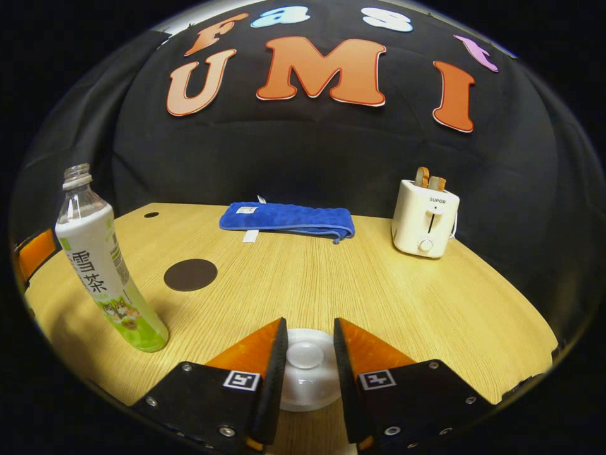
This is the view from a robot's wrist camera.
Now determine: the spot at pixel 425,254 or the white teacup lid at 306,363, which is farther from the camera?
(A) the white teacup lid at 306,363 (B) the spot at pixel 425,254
B
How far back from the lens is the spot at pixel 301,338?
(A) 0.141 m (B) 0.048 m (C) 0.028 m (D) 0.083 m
A
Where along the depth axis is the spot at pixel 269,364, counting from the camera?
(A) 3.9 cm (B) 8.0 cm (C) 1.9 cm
B
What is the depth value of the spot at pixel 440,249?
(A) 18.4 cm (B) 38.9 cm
B
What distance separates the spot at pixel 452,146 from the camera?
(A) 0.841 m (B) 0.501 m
B
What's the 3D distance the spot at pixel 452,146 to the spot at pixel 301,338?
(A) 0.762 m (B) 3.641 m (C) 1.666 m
A
